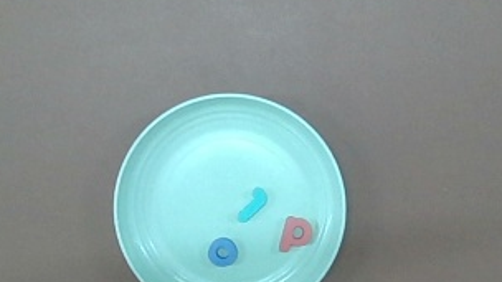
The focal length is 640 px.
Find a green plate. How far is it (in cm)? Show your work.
Position in the image: (230, 208)
Opposite edges: (114, 208), (345, 208)
Apparent span = 345 - 114 = 231 px
Real span ≈ 19.6 cm
Distance from the camera = focal length * real span / apparent span = 640 * 19.6 / 231 = 54.3 cm
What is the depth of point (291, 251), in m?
0.56
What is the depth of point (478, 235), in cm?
57.3
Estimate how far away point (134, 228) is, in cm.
55.3
